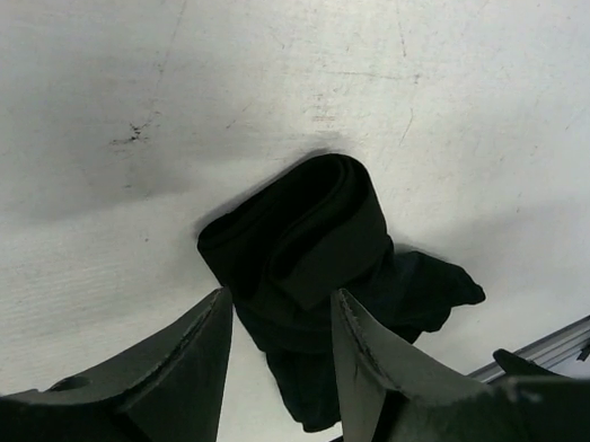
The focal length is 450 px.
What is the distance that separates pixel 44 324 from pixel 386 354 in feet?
0.502

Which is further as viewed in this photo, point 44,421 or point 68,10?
point 68,10

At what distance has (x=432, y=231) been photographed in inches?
11.82

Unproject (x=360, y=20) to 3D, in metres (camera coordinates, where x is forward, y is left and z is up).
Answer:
(0.188, -0.027, 0.083)

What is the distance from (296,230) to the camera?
200 mm

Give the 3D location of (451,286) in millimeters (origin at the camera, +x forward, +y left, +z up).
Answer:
(301, -107, -45)

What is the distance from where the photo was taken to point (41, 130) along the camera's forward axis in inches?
5.70

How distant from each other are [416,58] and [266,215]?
105 mm

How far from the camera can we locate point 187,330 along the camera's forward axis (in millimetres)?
102

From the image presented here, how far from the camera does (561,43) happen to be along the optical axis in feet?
0.889

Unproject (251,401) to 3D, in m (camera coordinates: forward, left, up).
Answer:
(0.288, 0.029, -0.120)

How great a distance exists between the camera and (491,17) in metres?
0.228

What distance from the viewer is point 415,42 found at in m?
0.210

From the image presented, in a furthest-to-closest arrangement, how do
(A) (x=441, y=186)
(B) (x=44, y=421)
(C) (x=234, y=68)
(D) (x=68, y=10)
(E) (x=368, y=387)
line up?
(A) (x=441, y=186)
(C) (x=234, y=68)
(D) (x=68, y=10)
(E) (x=368, y=387)
(B) (x=44, y=421)

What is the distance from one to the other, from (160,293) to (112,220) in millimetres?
46

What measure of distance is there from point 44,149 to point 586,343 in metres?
0.854

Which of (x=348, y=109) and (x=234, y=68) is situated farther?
(x=348, y=109)

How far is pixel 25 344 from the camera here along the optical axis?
0.179 m

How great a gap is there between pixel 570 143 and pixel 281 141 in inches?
10.37

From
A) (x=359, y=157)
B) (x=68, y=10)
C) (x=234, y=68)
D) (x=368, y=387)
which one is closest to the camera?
(x=368, y=387)

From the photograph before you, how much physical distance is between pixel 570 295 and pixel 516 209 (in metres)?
0.280

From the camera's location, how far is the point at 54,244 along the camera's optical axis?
0.165 metres
